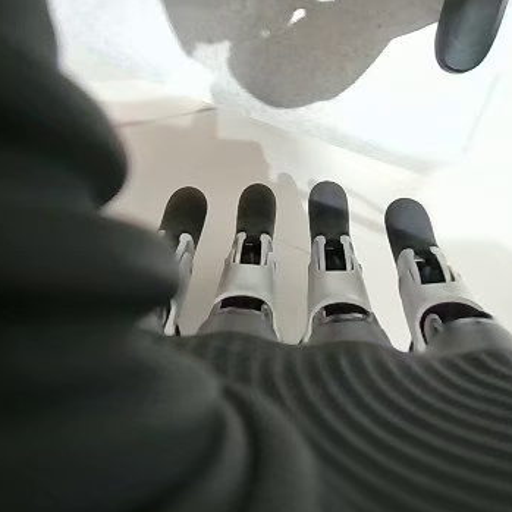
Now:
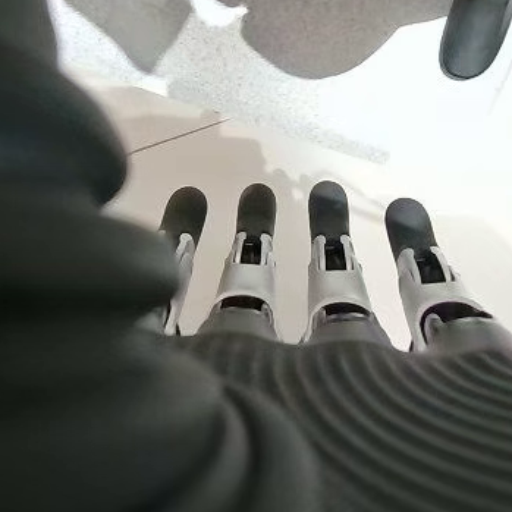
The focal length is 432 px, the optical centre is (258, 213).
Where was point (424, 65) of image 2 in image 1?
[421, 59]
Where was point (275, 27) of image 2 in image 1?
[268, 16]
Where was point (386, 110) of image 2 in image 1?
[379, 103]
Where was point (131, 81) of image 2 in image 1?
[126, 72]
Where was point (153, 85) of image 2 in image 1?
[149, 77]
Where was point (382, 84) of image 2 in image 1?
[375, 76]
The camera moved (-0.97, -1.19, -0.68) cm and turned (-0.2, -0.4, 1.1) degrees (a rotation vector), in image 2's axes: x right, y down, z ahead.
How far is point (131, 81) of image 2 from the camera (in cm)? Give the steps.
In image 1: (126, 72)
Lens distortion: small
Without the rotation = (126, 72) rotated by (0.2, 0.4, -1.1) degrees = (126, 73)
Parallax in y = 73 − 81 = -8 px, too small to triangulate
Depth by eye ≈ 54.3 cm
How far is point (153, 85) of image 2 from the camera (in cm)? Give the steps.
In image 1: (149, 77)
Lens distortion: small
Without the rotation = (149, 77) rotated by (0.2, 0.4, -1.1) degrees = (149, 78)
Parallax in y = 78 − 85 = -7 px, too small to triangulate
Depth by eye ≈ 54.1 cm
